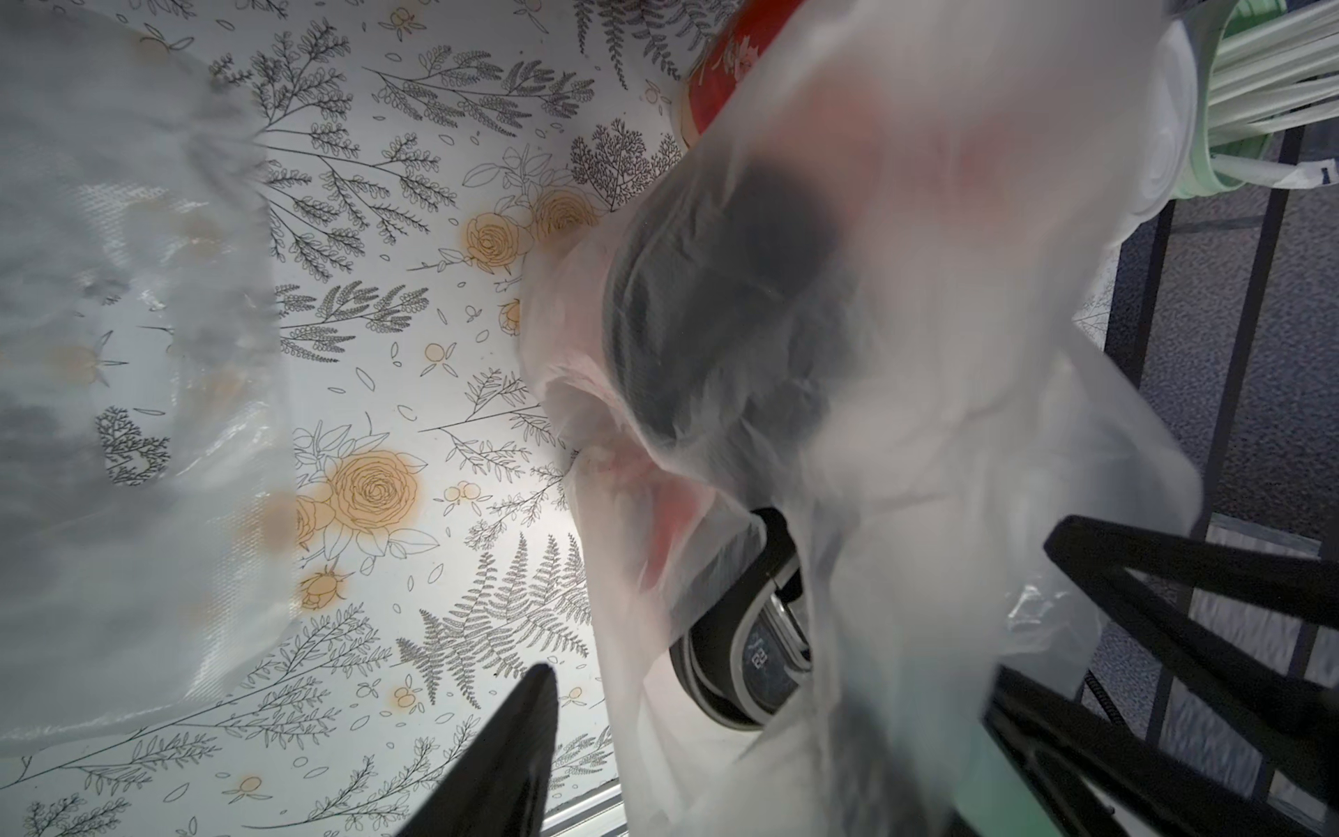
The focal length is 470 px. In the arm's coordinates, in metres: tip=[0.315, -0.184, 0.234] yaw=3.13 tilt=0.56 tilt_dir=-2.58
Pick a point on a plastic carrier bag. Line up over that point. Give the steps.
Plastic carrier bag: pixel (146, 524)
Spot straight below the gripper: (508, 446)
Gap right in the image ~ -0.161 m
Gap up in the image ~ -0.017 m
Image right, in the arm's axes = (cos(yaw), sin(yaw)) = (cos(3.13), sin(3.13)) = (-1.000, 0.012)
Image up, in the arm's axes = (-sin(yaw), cos(yaw)) = (-0.012, -1.000)
Move = gap right * image right + gap up * image up = -0.161 * (-1.000, 0.012) + (-0.017) * (-0.012, -1.000) = (0.161, 0.015) m
Goal = tip + move = (0.315, -0.184) + (0.161, 0.015) = (0.476, -0.169) m
Distance to move = sqrt(0.161**2 + 0.015**2) = 0.162 m
Lined up before the move (within 0.02 m)? 0.162 >= 0.02, so no
